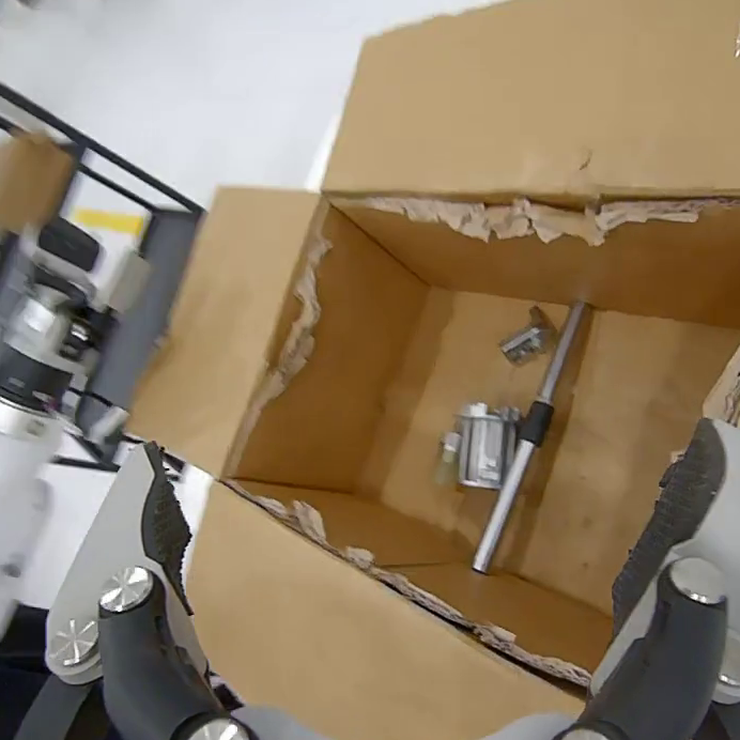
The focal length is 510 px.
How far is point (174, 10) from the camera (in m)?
2.708
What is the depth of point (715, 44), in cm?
23.2
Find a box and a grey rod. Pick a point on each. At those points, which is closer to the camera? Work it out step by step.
Box: at (26, 174), depth: about 112.7 cm
Grey rod: at (510, 488), depth: about 38.4 cm
Depths: 38.4 < 112.7
Closer to the camera: grey rod
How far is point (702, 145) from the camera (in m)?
0.231
